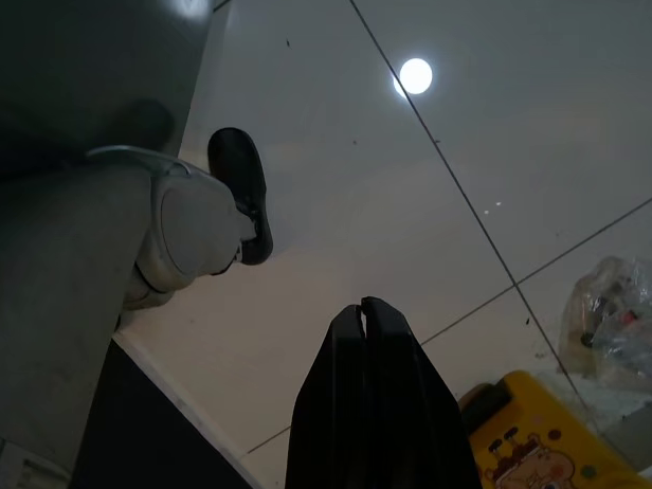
Q: Camera distance of the surface at x=507, y=349?
A. 59 in
B. 27 in
C. 129 in
A: B
Q: Which is closest to the camera between the surface at x=483, y=334 and the surface at x=327, y=33?
A. the surface at x=483, y=334
B. the surface at x=327, y=33
A: B
Q: Please report the distance between the lens and the surface at x=248, y=151.
A. 213 in
B. 101 in
C. 23 in
D. 48 in
A: C
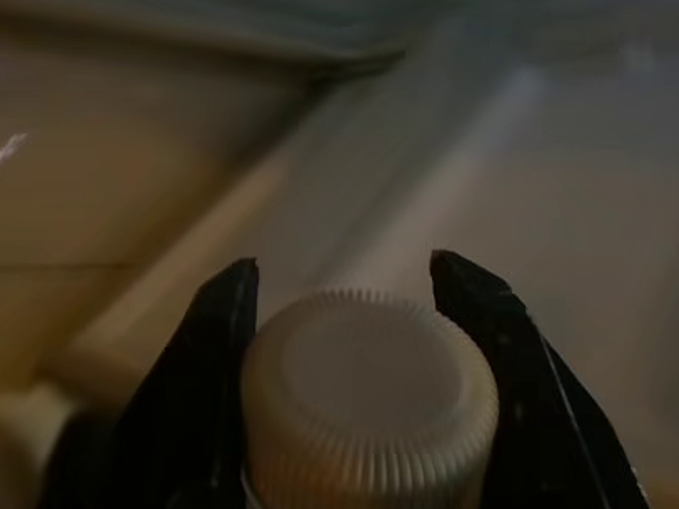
Q: Camera distance of the surface at x=444, y=261?
A. 1 in
B. 7 in
C. 4 in
D. 2 in
A: C
Q: Which is closest to the camera between the surface at x=486, y=304 and the surface at x=366, y=446?
A. the surface at x=486, y=304
B. the surface at x=366, y=446
A: B
Q: Please report the distance between the lens and the surface at x=252, y=267. No need to be exact.
A: 4 in
